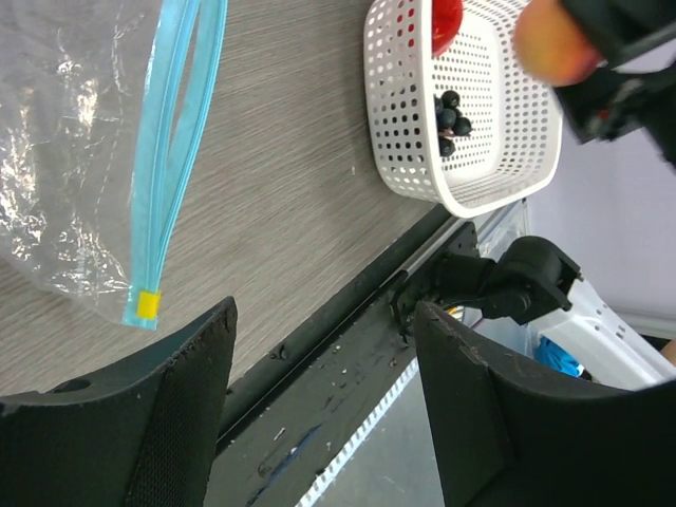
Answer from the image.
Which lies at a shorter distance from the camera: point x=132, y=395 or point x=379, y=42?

Point x=132, y=395

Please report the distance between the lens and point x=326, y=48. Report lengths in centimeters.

Roughly 35.8 centimetres

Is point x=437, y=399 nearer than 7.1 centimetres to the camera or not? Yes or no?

No

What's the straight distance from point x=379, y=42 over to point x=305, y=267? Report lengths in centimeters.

Roughly 20.9 centimetres

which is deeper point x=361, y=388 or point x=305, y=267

Point x=361, y=388

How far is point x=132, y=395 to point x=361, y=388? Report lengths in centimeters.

Roughly 38.6 centimetres

